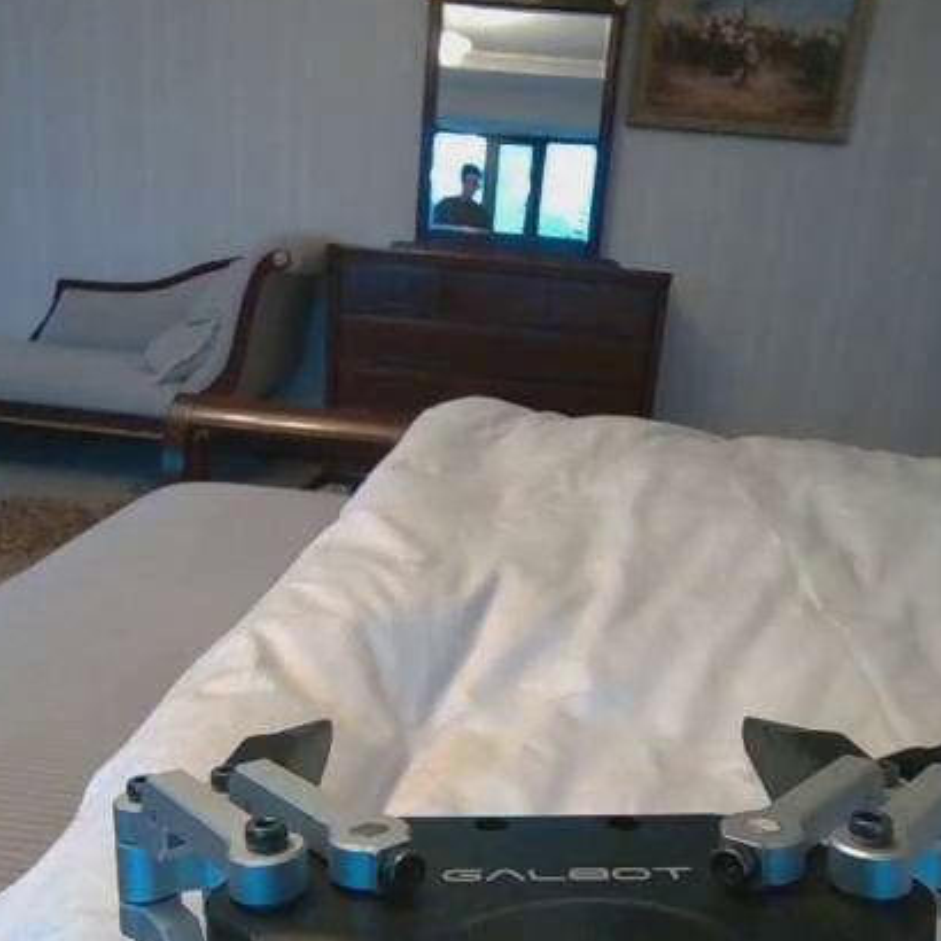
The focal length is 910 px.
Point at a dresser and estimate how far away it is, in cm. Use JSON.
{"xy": [428, 324], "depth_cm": 306.9}
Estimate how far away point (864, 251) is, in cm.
336.5
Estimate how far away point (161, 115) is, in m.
3.380
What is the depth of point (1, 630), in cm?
101.8
